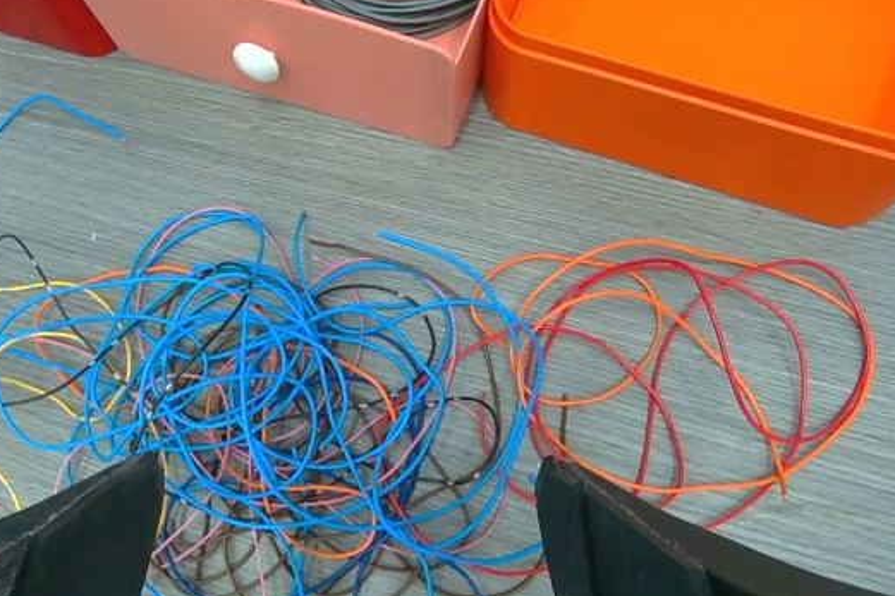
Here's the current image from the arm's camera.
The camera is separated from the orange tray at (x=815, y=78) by 29.7 centimeters.
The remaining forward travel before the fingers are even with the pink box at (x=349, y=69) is 20.7 centimeters.
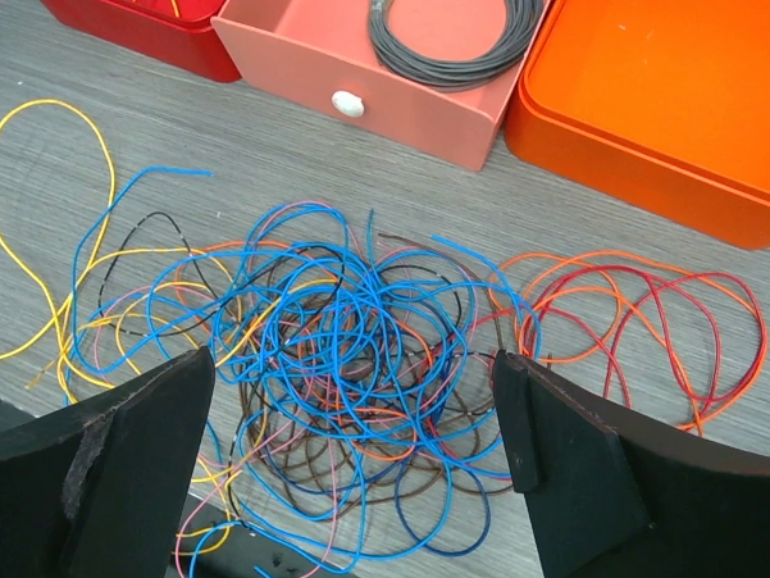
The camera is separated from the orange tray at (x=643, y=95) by 32.8 centimeters.
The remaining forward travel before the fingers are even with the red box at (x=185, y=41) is 26.3 centimeters.
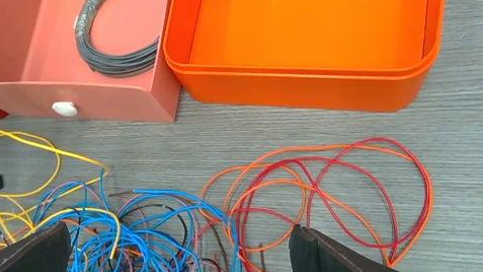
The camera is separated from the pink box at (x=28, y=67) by 40.9 centimeters.
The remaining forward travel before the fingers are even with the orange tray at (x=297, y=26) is 23.0 centimeters.
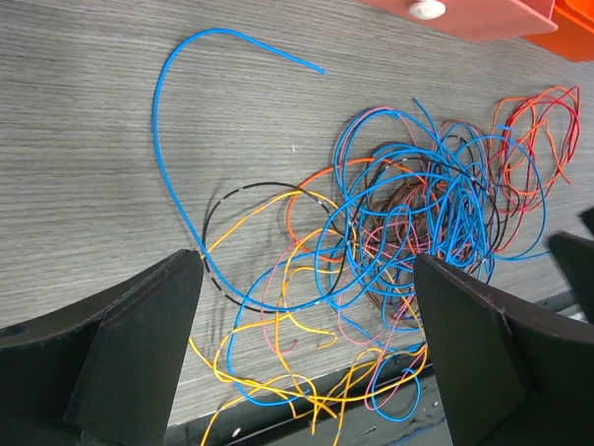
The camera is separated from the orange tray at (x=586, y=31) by 30.3 centimeters.
